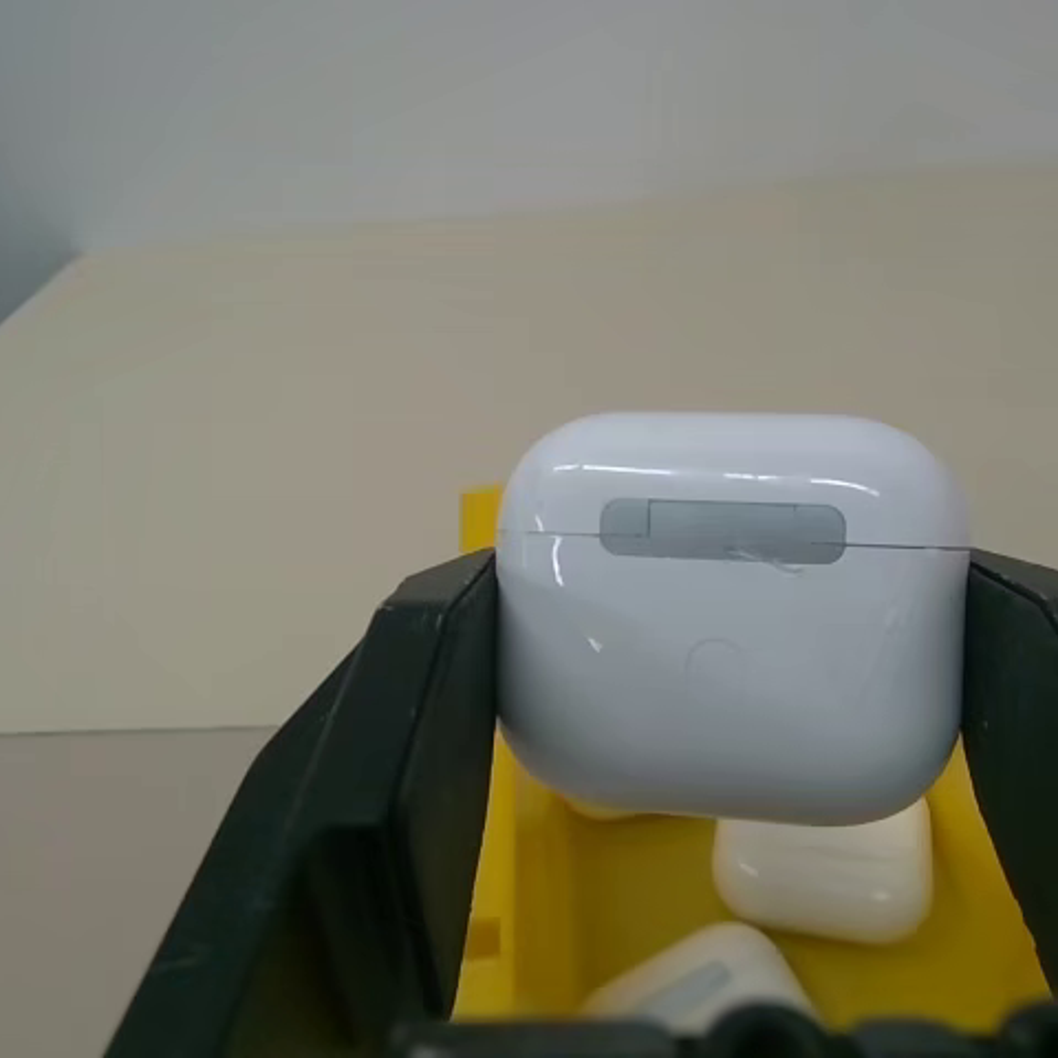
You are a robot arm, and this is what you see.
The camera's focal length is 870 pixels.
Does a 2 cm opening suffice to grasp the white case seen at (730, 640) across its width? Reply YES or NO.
NO

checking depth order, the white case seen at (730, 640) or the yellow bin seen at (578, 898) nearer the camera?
the white case

